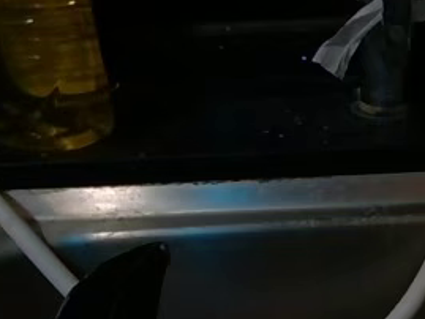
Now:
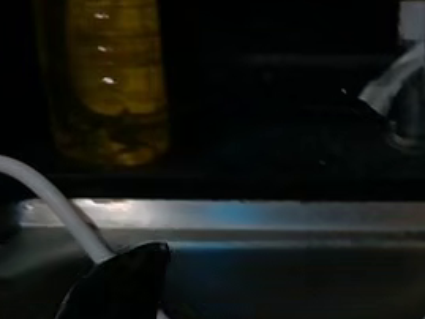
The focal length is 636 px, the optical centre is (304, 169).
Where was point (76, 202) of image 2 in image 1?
[10, 194]
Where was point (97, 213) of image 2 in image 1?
[34, 205]
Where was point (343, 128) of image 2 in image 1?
[305, 99]
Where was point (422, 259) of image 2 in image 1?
[394, 236]
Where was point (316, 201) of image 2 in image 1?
[275, 178]
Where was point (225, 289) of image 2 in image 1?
[180, 281]
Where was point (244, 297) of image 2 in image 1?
[201, 288]
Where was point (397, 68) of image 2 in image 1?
[352, 25]
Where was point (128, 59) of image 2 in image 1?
[59, 33]
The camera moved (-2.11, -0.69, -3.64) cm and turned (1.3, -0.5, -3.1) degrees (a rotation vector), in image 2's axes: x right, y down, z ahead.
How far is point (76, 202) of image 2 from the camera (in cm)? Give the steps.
Match in image 1: (10, 194)
Lens distortion: small
Without the rotation = (10, 194) rotated by (-1.3, 0.5, 3.1) degrees = (15, 193)
Shift in x = 15 − 76 = -61 px
Pixels from centre = 15 − 304 = -289 px
Depth = (focal length × move right − pixels from centre × move ahead) ÷ shift = (636 × (-2.11) − (-289) × (-3.64)) ÷ (-61) = (-1341.96 − 1051.96) ÷ (-61) = -2393.92 ÷ (-61) = 39.2 cm
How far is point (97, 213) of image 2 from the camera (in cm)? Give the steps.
Match in image 1: (34, 205)
Lens distortion: small
Without the rotation = (34, 205) rotated by (-1.3, 0.5, 3.1) degrees = (38, 205)
Shift in x = 38 − 97 = -59 px
Pixels from centre = 38 − 304 = -266 px
Depth = (focal length × move right − pixels from centre × move ahead) ÷ shift = (636 × (-2.11) − (-266) × (-3.64)) ÷ (-59) = (-1341.96 − 968.24) ÷ (-59) = -2310.2 ÷ (-59) = 39.2 cm
